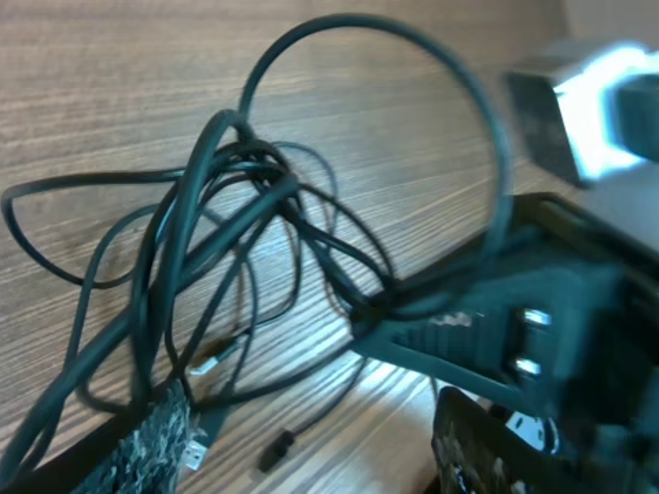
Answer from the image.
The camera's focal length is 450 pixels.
In this picture, how far from the camera is the point at column 619, row 148?
Around 13.5 cm
In this picture, how far from the camera is the point at column 542, row 261?
Around 14.9 cm
In this picture, how far from the camera is the point at column 570, row 77?
Around 13.1 cm
